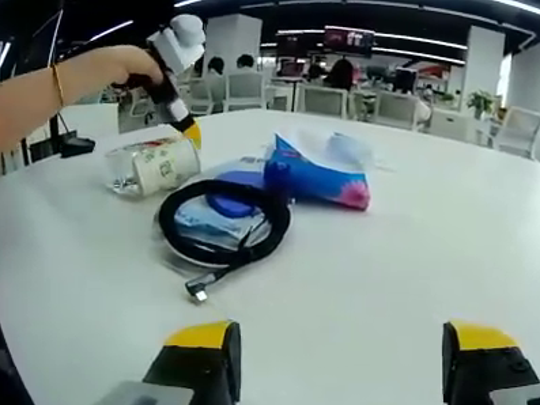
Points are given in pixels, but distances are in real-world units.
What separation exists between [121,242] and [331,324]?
22.8cm

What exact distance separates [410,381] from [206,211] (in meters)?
0.250

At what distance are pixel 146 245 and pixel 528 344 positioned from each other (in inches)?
13.77

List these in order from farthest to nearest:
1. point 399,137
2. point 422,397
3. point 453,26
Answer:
1. point 453,26
2. point 399,137
3. point 422,397

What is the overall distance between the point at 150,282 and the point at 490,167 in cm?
72.9

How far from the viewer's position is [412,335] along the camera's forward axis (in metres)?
0.162

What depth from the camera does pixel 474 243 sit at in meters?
0.258

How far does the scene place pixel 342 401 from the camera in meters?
0.125

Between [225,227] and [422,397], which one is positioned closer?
[422,397]

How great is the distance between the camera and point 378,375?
0.138 m

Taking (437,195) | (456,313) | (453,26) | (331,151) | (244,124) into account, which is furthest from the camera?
(453,26)

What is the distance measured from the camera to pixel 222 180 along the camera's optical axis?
1.210 ft

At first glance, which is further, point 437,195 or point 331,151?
point 437,195

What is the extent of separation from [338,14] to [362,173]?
16.868 feet

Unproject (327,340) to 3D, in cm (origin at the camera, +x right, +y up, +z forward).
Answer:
(3.4, -9.0, 16.9)

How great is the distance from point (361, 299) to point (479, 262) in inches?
5.46

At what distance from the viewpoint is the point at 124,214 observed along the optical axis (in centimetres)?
34.1

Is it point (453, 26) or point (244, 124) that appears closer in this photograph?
point (244, 124)

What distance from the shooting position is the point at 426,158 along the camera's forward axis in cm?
59.3

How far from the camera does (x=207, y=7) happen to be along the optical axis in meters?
4.158

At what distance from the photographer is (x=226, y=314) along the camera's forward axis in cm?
19.4

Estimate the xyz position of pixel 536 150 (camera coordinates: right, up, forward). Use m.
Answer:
(2.083, 0.427, 1.520)

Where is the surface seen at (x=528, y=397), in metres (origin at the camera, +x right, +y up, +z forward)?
(0.060, -0.051, 0.036)
